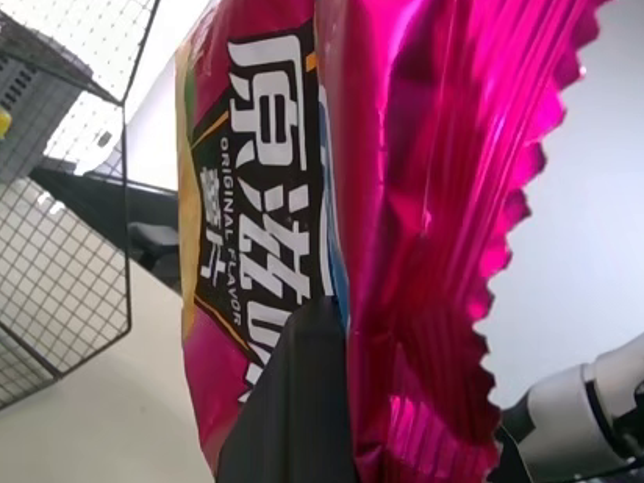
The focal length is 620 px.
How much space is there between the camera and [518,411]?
0.420 metres

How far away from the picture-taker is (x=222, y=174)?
134 millimetres

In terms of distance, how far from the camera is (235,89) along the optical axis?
0.124 meters

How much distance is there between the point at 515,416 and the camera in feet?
1.376

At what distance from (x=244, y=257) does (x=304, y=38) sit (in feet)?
0.155

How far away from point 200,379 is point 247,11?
8.8cm

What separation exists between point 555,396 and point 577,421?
0.022 m

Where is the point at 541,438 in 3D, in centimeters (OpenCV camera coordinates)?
(13.9, 12.6, 39.3)

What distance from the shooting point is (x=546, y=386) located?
16.21 inches

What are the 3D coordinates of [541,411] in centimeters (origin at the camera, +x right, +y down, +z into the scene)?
(14.1, 11.0, 39.8)

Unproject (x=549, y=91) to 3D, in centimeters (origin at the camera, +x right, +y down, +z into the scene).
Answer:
(2.1, -1.4, 5.9)

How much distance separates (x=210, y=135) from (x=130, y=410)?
1.352 ft

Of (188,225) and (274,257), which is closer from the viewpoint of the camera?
(274,257)

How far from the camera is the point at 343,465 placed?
0.199 feet

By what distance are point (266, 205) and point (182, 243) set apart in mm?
51

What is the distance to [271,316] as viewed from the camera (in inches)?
4.83

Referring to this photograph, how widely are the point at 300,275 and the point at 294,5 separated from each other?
4.7cm

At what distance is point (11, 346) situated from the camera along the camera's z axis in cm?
45.7

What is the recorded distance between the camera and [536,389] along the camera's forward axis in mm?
415
